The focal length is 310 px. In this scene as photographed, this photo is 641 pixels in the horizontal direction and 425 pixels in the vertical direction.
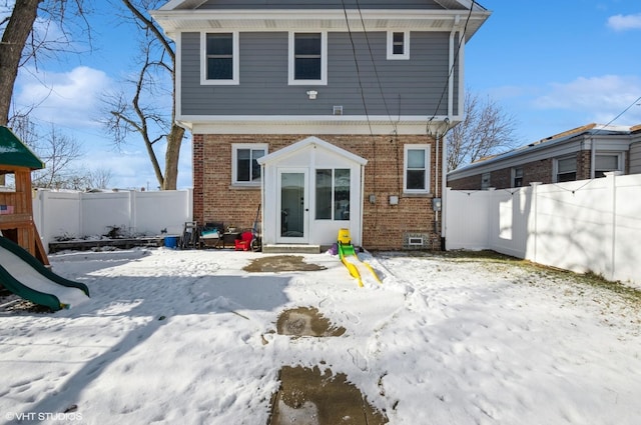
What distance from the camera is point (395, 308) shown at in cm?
459

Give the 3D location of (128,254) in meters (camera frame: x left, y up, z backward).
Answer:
(5.59, -1.23, -9.13)

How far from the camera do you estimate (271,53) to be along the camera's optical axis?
9.84 meters

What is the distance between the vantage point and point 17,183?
5.85m

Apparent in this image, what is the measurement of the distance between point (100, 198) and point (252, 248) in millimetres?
6122

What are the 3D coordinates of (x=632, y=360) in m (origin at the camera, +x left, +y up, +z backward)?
(-3.23, -1.54, -3.25)

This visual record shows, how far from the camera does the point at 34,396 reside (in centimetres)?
257

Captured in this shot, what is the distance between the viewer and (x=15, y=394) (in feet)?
8.51

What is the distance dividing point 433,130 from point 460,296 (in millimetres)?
6384

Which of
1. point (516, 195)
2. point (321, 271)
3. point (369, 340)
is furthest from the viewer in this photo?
point (516, 195)

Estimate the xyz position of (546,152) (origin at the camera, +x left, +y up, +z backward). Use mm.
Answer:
(-8880, 2363, -12320)

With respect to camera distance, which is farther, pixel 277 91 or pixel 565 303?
pixel 277 91

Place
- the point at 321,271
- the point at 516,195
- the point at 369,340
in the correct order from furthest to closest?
the point at 516,195
the point at 321,271
the point at 369,340

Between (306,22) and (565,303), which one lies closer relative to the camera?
(565,303)

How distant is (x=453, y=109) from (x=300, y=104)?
4729 millimetres

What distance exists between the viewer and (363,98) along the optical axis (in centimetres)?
978

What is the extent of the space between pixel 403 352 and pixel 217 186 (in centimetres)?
844

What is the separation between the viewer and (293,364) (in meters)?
3.15

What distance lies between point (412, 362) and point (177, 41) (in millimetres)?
10967

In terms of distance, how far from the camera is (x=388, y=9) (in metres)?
9.43

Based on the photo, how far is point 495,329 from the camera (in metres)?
3.94

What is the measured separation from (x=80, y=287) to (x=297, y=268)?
12.9 ft

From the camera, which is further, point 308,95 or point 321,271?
point 308,95
